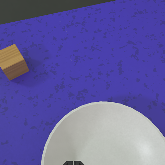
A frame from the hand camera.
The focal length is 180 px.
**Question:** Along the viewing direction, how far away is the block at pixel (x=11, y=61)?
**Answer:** Approximately 256 mm.

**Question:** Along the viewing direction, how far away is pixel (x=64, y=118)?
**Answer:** Approximately 222 mm.

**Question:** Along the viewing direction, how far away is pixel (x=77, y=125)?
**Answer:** Approximately 237 mm.

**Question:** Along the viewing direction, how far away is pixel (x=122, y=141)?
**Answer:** Approximately 244 mm.

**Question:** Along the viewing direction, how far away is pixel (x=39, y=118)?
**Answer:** Approximately 256 mm.

